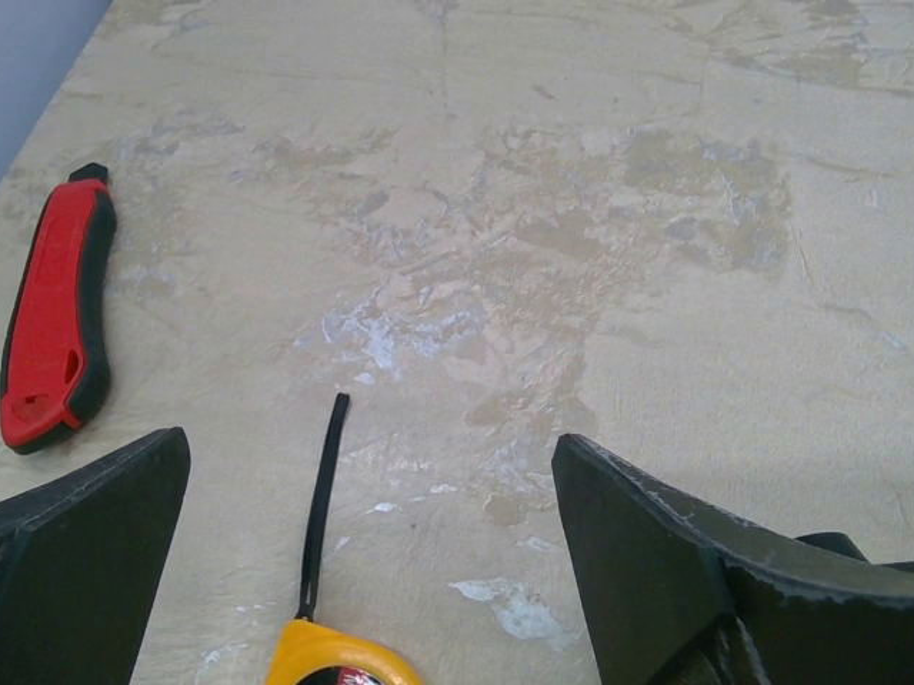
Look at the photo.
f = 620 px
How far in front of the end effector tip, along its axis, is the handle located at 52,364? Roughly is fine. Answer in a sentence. Depth-wise, along the approach, the handle located at 52,364 lies in front of the fingers by 3 in.
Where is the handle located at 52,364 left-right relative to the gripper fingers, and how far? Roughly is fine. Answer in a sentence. Compared with the fingertips, the handle located at 52,364 sits off to the side by 5 in to the left.
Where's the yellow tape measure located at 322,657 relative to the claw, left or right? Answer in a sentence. Measured against the claw, the yellow tape measure located at 322,657 lies left.
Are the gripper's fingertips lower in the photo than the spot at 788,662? No.
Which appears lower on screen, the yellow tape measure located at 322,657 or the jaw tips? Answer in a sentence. The yellow tape measure located at 322,657 is lower in the image.
